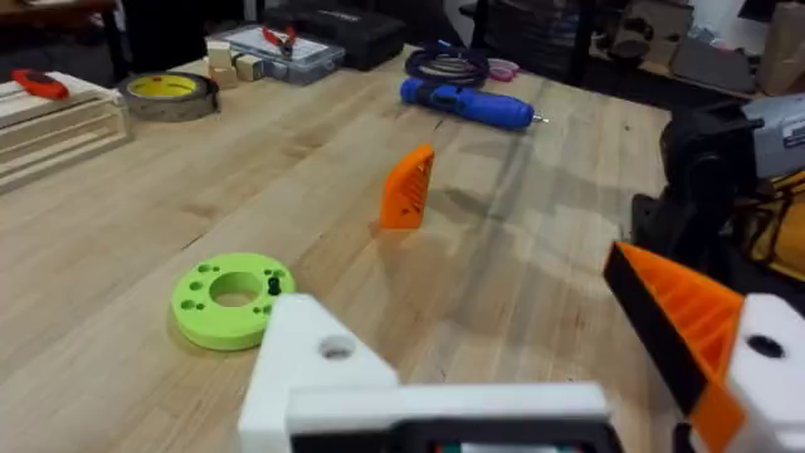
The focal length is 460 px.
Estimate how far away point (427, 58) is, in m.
0.884
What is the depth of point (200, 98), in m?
0.587
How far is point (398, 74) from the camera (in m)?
0.824
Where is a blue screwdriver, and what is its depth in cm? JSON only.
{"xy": [498, 111], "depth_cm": 66.7}
